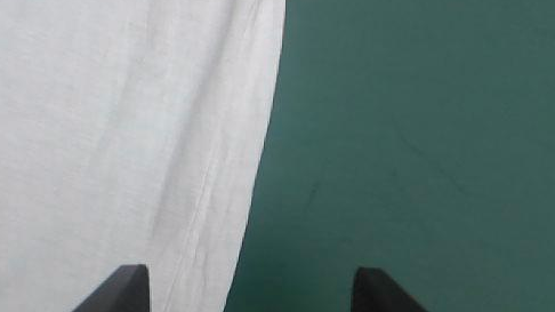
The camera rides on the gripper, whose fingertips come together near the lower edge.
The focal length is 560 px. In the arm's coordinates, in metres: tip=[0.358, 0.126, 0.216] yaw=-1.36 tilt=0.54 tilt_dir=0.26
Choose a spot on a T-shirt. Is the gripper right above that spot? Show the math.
T-shirt: at (79, 62)
Going straight down, the gripper lands at: (252, 284)
Error right in the picture ≈ -0.081 m
Error up in the picture ≈ 0.098 m
Picture right, in the arm's axes = (cos(yaw), sin(yaw)) = (cos(-1.36), sin(-1.36)) = (0.209, -0.978)
Picture up, in the arm's axes = (-sin(yaw), cos(yaw)) = (0.978, 0.209)
Move = error right × picture right + error up × picture up = -0.081 × (0.209, -0.978) + 0.098 × (0.978, 0.209) = (0.079, 0.100) m
Goal = tip + move = (0.358, 0.126) + (0.079, 0.100) = (0.437, 0.226) m
Distance to move = √(0.079² + 0.100²) = 0.127 m
Lined up (within 0.02 m)? 0.127 ≥ 0.02, so no
